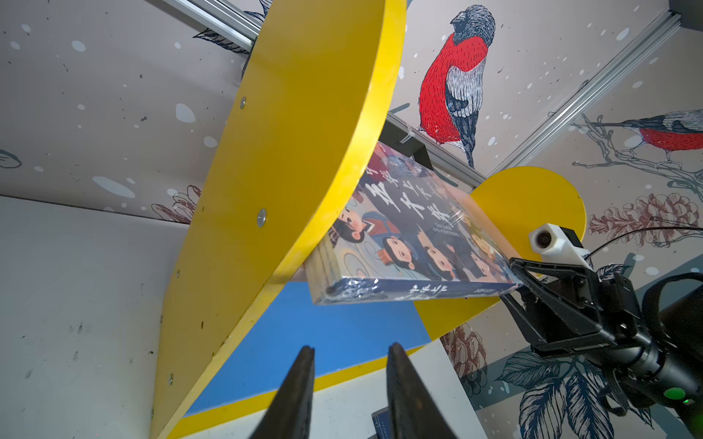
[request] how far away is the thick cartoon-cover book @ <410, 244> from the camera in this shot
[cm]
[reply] 16.2 centimeters
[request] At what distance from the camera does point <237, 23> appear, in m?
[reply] 0.335 meters
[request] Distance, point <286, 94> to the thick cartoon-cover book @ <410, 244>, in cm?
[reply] 11.7 centimeters
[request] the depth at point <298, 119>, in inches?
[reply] 5.1 inches
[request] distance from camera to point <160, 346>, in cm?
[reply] 38.1 centimeters
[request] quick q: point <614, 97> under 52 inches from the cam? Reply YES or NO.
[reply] YES
